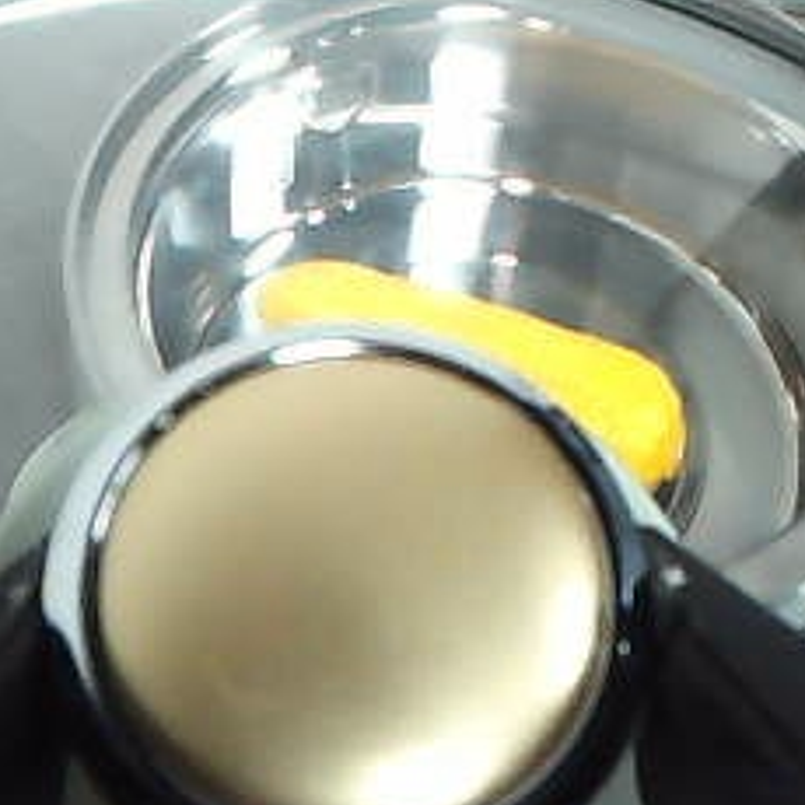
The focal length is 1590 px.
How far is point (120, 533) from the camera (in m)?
0.11
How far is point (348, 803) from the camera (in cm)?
9.8
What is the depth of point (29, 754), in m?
0.11
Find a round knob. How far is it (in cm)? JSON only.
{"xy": [358, 603], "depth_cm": 10.5}
